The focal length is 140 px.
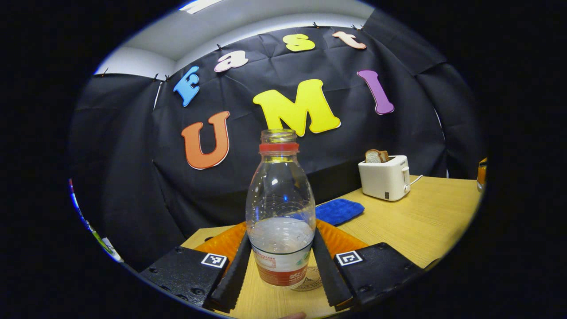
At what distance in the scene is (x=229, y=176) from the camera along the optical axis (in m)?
0.576

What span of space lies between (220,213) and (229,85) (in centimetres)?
74.5

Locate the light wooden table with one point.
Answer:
[412,231]

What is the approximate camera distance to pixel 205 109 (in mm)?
624

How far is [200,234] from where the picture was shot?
0.484m

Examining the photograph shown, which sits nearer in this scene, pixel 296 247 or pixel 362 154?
pixel 296 247

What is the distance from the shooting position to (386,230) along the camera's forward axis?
24.1 centimetres

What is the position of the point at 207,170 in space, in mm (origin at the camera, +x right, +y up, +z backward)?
(-341, -42, -587)

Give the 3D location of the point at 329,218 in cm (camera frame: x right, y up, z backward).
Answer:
(14.0, -18.8, -37.7)

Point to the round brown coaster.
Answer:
(311, 280)

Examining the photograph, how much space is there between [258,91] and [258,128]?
0.713ft

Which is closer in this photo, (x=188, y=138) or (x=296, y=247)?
(x=296, y=247)

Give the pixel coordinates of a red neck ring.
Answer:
(279, 148)

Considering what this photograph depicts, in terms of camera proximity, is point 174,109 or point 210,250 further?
point 174,109

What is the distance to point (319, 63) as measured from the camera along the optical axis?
57.3 centimetres

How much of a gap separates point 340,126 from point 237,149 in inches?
17.99

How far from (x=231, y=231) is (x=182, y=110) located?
0.858m

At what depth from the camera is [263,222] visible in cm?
9.1

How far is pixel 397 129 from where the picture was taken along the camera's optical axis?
536 millimetres

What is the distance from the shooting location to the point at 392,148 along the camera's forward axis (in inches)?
21.66
